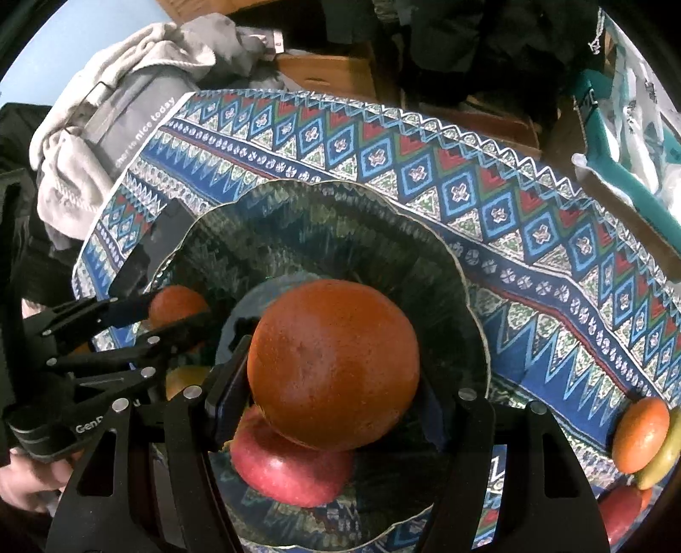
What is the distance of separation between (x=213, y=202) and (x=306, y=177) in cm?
11.1

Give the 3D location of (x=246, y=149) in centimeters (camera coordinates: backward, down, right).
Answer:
(-25.3, -13.7, -9.0)

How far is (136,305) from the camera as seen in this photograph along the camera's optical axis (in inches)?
5.81

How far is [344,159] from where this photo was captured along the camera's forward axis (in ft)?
0.692

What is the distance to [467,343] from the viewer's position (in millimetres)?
108

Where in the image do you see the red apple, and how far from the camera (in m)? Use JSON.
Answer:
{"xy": [285, 464], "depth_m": 0.096}

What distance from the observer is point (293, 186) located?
0.210m

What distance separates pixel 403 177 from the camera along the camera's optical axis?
0.626 ft

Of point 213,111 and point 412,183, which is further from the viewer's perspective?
point 213,111

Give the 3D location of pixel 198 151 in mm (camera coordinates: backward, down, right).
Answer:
(-283, -160, -169)

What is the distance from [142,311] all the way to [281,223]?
135 millimetres

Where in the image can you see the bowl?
(426, 264)

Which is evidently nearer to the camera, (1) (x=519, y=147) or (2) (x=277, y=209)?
(2) (x=277, y=209)

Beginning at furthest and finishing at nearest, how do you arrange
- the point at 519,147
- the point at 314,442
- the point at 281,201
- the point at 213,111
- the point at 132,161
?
1. the point at 519,147
2. the point at 132,161
3. the point at 213,111
4. the point at 281,201
5. the point at 314,442

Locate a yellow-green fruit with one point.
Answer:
(664, 457)

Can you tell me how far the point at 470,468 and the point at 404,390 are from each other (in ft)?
0.119

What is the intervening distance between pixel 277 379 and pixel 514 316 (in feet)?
0.462

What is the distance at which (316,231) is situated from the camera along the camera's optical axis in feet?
0.690

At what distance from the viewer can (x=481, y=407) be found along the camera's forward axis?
0.063 metres

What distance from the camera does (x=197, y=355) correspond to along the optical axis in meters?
0.179
